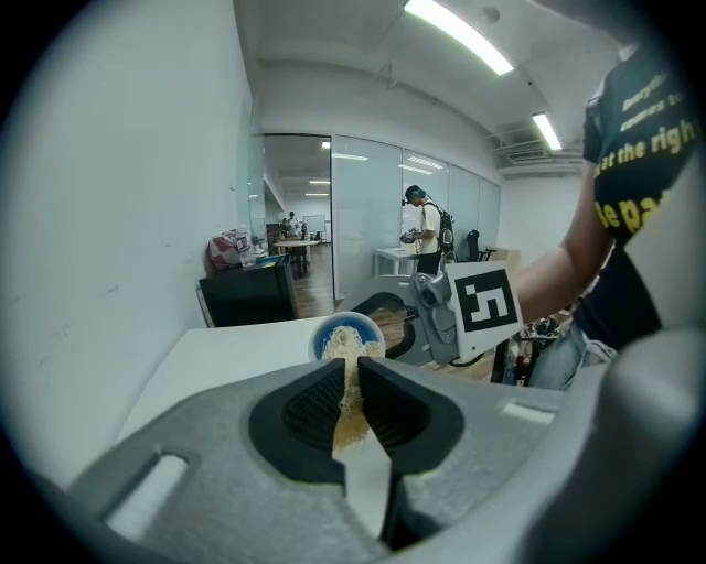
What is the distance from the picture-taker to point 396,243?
8.477 feet

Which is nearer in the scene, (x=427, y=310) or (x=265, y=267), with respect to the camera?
(x=427, y=310)

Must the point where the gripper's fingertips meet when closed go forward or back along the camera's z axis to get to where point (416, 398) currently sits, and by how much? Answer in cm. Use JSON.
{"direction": "back", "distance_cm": 5.1}

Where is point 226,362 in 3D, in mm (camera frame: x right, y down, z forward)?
(-336, 228, 359)

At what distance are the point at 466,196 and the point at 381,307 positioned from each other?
3.820 m

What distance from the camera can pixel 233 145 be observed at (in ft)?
2.882

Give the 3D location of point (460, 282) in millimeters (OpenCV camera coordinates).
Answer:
(103, 4, 141)

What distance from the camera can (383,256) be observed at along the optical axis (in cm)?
222.4

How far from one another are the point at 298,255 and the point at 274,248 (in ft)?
1.788

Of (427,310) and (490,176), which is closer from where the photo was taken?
(427,310)

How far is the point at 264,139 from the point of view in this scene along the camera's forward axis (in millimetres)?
1613

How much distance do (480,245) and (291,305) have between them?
426.8 cm

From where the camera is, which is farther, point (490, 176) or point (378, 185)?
point (490, 176)

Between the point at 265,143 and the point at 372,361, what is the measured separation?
8.920 ft

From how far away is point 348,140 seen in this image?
185.8 centimetres

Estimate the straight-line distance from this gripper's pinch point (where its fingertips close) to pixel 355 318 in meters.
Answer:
0.052

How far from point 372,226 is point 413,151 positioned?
1432mm

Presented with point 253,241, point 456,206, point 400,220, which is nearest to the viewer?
point 253,241

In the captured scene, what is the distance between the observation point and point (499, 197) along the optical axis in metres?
3.110

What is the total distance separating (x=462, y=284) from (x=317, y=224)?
323.8 centimetres

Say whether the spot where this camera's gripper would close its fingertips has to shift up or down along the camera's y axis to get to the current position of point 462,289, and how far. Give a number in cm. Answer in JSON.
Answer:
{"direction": "up", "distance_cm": 4.3}

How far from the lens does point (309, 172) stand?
7.710 feet

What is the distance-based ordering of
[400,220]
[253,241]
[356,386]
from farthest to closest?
[400,220] > [253,241] > [356,386]

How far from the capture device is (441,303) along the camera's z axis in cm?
15.3

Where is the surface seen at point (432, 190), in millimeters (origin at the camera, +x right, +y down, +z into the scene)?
(1403, -1531, 2504)

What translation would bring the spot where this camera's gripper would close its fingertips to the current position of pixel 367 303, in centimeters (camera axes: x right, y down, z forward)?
(1.1, -2.4, 8.3)

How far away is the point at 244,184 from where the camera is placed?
3.512 ft
